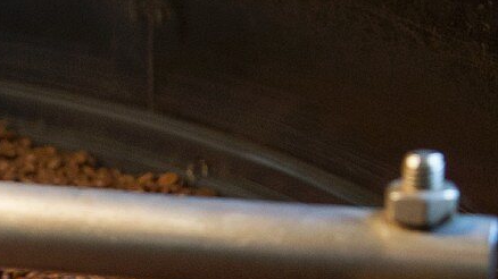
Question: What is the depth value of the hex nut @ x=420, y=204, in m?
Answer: Approximately 0.507 metres

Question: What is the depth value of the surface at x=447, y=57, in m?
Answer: Approximately 0.712 metres

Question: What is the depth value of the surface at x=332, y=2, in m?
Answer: Approximately 0.757 metres

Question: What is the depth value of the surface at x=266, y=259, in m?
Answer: Approximately 0.519 metres

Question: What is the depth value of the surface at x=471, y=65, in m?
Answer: Approximately 0.704 metres

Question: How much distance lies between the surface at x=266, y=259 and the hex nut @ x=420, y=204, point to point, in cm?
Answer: Approximately 4.4 centimetres

